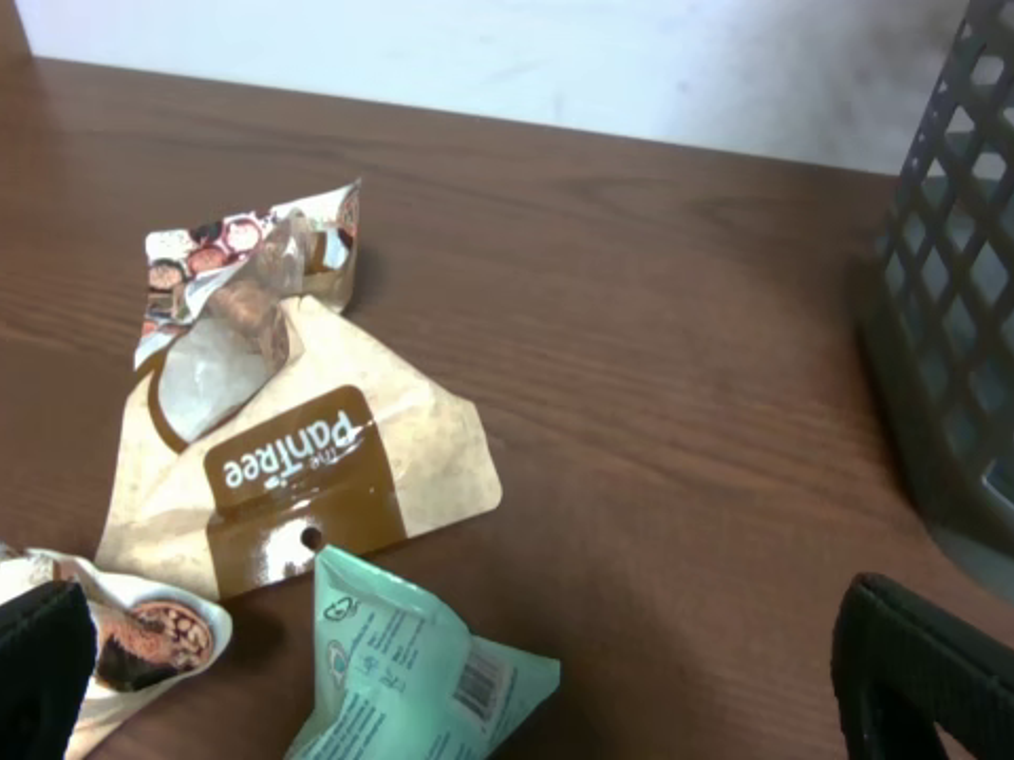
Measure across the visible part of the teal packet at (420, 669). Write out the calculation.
Actual size ≈ 7.5 cm
Endpoints: (316, 654), (552, 690)
Size in pixels = √((552 − 316)² + (690 − 654)²) = 239 px
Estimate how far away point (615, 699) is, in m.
0.226
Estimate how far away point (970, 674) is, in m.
0.066
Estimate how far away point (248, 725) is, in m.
0.217
